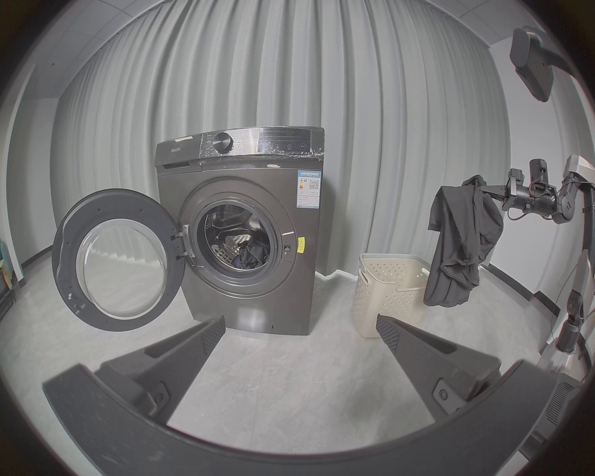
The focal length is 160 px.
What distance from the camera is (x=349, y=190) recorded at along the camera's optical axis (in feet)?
3.376

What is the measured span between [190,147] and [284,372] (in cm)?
87.7

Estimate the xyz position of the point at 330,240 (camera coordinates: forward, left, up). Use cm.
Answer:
(105.5, -22.1, -1.7)

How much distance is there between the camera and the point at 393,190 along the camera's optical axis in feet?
3.150

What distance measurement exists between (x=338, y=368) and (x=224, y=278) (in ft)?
1.939

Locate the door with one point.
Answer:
(111, 260)

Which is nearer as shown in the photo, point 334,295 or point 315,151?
point 315,151

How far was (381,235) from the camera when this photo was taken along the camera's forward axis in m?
1.080

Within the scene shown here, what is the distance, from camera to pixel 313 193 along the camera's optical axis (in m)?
0.459

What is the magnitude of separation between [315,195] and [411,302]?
24.16 inches

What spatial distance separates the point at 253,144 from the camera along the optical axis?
409 mm

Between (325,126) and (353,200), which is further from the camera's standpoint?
(353,200)

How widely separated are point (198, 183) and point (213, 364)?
0.702 meters

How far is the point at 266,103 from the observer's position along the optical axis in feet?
2.575

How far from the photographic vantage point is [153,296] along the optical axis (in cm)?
41.3

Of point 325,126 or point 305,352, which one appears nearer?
point 305,352

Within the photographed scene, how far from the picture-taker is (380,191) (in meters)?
1.003

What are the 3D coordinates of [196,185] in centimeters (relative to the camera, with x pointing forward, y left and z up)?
(45.9, 33.1, 17.0)
